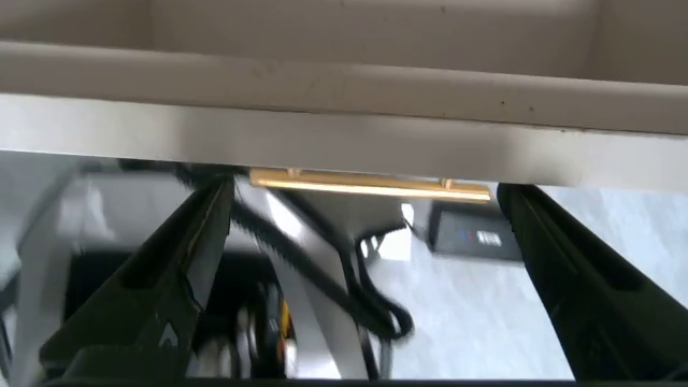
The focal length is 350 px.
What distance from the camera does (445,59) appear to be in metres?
0.26

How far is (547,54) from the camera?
25.5 cm

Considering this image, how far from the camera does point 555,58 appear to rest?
0.26m

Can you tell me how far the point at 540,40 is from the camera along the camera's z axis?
0.836 ft

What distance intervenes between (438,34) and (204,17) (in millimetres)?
173

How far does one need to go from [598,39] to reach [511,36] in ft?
0.19

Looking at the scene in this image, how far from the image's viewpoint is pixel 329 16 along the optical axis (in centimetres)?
26.1

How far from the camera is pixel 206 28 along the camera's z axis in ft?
0.86

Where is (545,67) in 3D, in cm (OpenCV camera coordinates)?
(14.8, -9.1, 25.6)

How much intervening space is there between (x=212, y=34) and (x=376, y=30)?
12.3 centimetres

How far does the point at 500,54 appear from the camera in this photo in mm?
257

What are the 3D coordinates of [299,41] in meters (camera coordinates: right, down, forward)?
(-0.033, -0.114, 0.265)

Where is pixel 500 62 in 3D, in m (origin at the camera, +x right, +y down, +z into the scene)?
(0.115, -0.095, 0.257)

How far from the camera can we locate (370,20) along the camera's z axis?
260 millimetres

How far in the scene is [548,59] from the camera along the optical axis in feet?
0.84

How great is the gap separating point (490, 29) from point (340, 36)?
110 millimetres

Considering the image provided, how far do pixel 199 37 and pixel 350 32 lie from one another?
0.372 feet
